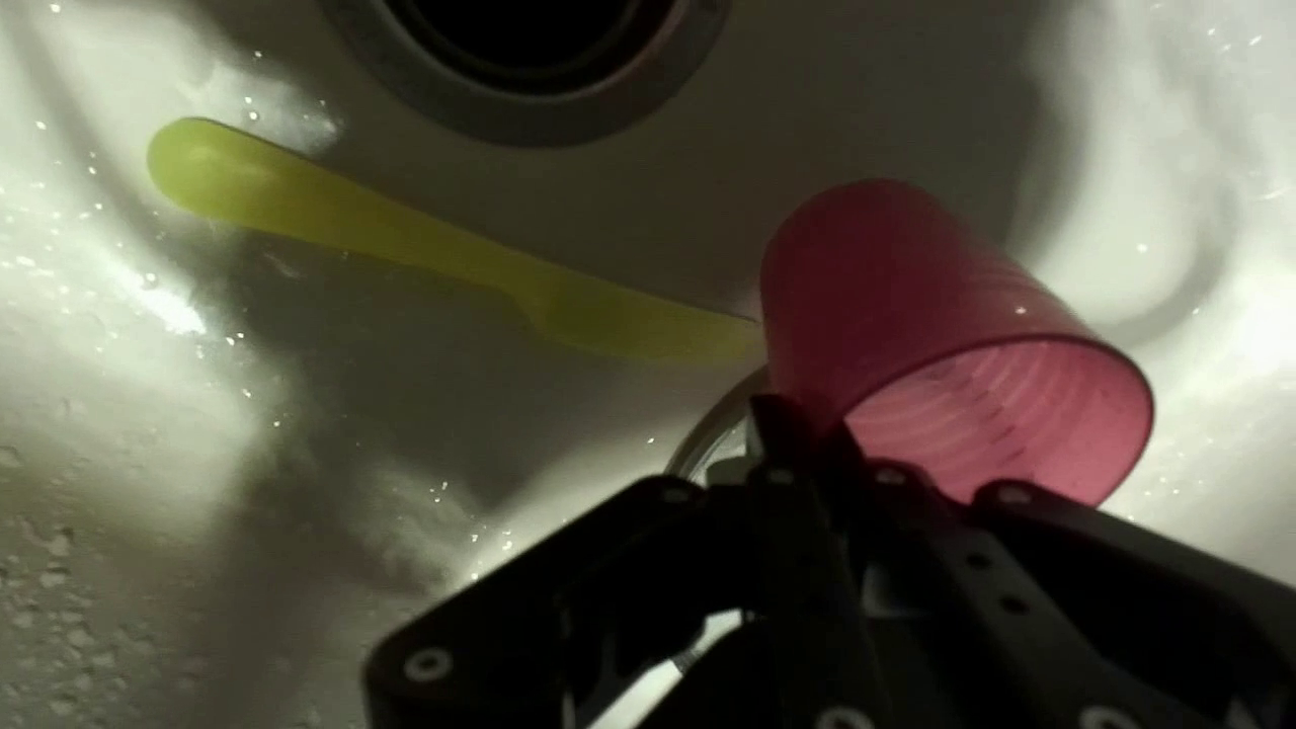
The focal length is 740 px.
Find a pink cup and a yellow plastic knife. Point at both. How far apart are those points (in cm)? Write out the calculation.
Pink cup: pixel (881, 273), depth ≈ 15.0 cm
Yellow plastic knife: pixel (406, 234), depth ≈ 20.5 cm
Difference in the image plane ≈ 11.5 cm
Depth difference = 20.5 − 15.0 = 5.5 cm
Distance = √(difference in the image plane² + depth difference²) = √(11.5² + 5.5²) = 12.7 cm
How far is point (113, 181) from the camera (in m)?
0.181
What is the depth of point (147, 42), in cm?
17.3
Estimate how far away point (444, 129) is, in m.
0.199
